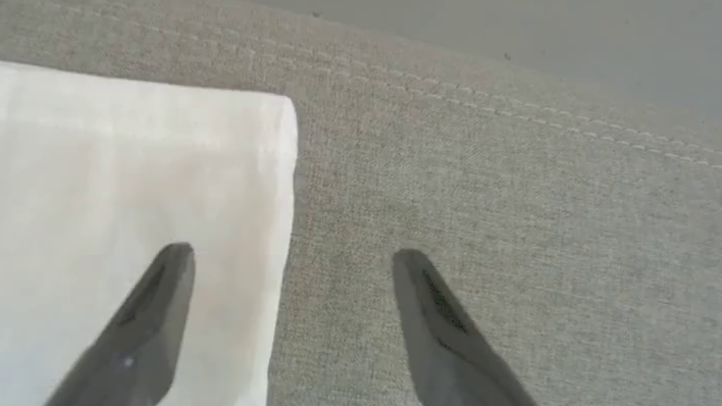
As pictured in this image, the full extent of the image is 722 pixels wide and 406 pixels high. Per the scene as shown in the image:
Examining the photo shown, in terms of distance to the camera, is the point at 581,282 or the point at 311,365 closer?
the point at 311,365

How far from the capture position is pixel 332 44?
0.501 ft

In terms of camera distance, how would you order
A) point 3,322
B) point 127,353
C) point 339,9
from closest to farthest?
point 127,353
point 3,322
point 339,9

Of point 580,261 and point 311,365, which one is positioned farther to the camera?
point 580,261

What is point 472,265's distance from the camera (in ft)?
0.498

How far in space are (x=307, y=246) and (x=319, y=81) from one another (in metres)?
0.049

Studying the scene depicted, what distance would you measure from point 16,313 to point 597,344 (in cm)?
16.4

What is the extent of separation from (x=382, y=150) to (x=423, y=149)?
0.041ft

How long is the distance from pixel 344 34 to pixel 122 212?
84 millimetres

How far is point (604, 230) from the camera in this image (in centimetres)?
16.7

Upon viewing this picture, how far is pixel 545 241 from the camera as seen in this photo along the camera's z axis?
160mm

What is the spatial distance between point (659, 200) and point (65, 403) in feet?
0.581

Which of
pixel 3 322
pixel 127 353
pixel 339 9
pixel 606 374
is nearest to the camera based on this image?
pixel 127 353

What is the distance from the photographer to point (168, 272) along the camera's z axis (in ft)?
0.307

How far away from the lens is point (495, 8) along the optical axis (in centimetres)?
53.9

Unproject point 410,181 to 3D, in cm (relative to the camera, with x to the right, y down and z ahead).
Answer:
(1.4, -0.6, 15.0)

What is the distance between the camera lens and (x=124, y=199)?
0.410 feet

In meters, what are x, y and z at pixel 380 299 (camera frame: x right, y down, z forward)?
(0.005, 0.027, 0.143)

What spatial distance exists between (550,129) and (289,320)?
101 millimetres

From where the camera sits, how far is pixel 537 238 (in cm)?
15.9

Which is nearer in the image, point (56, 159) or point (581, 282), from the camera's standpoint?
point (56, 159)

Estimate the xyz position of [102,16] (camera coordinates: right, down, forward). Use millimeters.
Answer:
(-75, -55, 136)

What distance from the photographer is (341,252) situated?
14.1 cm
